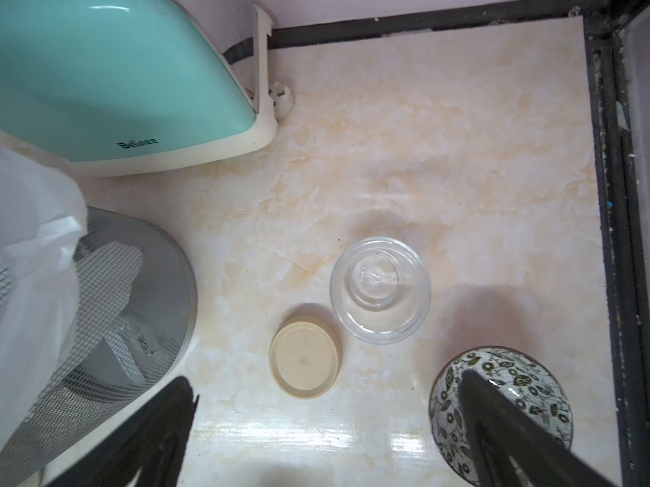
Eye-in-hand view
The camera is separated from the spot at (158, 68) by 209 millimetres.
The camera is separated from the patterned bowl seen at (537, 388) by 266 millimetres.
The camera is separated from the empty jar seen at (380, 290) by 323 millimetres.
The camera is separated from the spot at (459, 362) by 275 millimetres.
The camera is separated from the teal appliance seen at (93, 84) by 214 millimetres.
